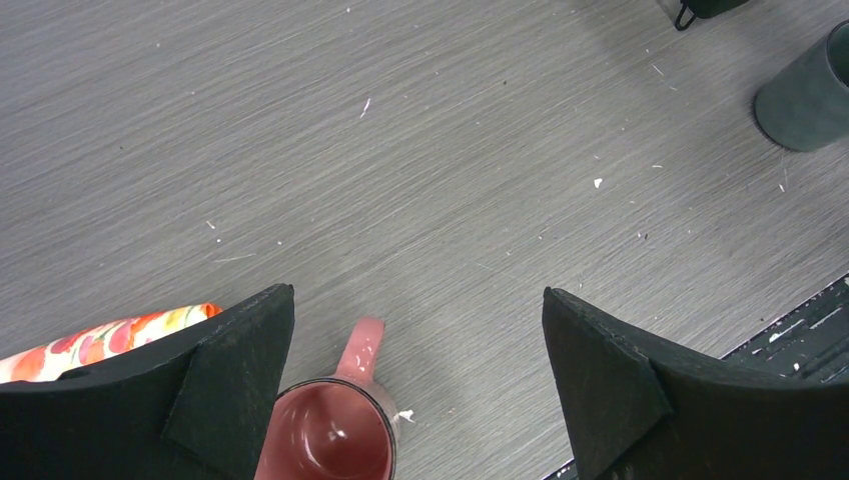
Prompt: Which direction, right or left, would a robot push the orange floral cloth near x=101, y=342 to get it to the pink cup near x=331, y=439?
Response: right

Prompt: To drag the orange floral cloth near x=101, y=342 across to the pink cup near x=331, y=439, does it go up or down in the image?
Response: down

